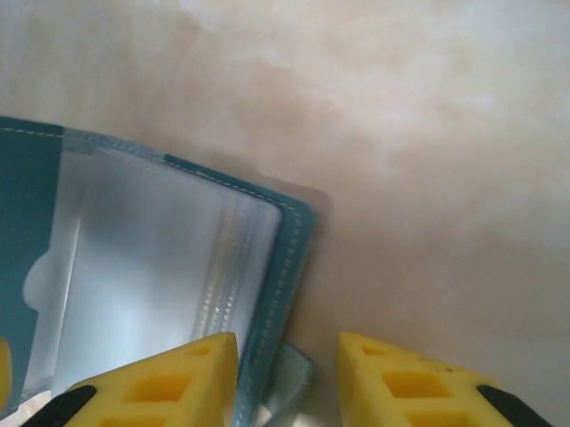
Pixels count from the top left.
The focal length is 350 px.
Q: Give the straight-line distance between the card holder at (161, 277) and the tool tip.
A: 0.046 meters from the fingertips.
